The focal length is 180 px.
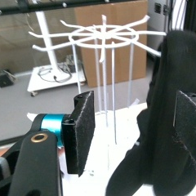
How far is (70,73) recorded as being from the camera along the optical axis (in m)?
2.296

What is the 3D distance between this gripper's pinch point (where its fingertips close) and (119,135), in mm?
530

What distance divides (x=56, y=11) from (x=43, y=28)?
0.286 metres

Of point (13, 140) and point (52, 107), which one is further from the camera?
point (52, 107)

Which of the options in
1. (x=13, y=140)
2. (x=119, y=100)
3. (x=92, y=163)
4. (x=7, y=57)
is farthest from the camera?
(x=7, y=57)

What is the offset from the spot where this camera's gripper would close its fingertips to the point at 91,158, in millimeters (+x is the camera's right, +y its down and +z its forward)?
(-41, 182, 451)

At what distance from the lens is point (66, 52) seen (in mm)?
2444

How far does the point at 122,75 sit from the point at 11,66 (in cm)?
154.7

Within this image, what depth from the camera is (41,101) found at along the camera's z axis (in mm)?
2022

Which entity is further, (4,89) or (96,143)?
(4,89)

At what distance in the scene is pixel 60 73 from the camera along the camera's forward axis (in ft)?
7.500

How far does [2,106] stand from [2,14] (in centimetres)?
129.8

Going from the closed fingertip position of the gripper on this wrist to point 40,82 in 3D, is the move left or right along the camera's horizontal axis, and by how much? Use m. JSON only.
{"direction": "left", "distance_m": 0.707}

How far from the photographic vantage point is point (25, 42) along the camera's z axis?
7.887 feet

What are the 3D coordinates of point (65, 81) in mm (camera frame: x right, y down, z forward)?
(-376, -200, 2173)

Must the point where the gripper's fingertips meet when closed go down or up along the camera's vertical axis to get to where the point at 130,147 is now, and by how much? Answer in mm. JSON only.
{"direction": "down", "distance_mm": 155}

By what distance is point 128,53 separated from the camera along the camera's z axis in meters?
1.942

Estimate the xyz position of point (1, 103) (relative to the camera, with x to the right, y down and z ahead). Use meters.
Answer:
(-1.079, 0.060, 2.114)

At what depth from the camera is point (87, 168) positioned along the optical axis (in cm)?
53.3

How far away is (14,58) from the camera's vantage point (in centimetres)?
249.2

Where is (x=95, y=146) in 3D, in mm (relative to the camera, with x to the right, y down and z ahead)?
(-8, 163, 598)

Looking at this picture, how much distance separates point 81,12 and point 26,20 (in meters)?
0.965

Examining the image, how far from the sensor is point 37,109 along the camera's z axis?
1909 mm

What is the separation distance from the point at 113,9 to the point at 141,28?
1.154 ft

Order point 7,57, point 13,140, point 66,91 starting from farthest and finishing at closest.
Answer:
point 7,57, point 66,91, point 13,140

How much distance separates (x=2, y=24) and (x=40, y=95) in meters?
0.997
